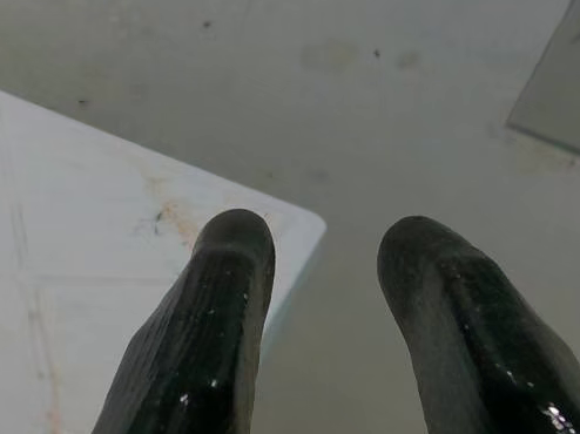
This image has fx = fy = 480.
If you measured from the camera, how much farther would the spot at pixel <503, 19> be than the spot at pixel <454, 339>?
[A] 45.5 cm
[B] 22.0 cm
A
Can you tell how far the spot at pixel <35, 379> is from the camera?
[A] 31.7 cm
[B] 15.6 cm
[C] 22.2 cm
[D] 45.1 cm
C
Depth reading at the spot at pixel <321, 14>?
[A] 6.8 cm
[B] 13.9 cm
[C] 28.4 cm
[D] 58.2 cm
D
Estimate the true distance between the spot at pixel <321, 14> and the spot at pixel <143, 277>.
[A] 41.9 cm
[B] 22.1 cm
A
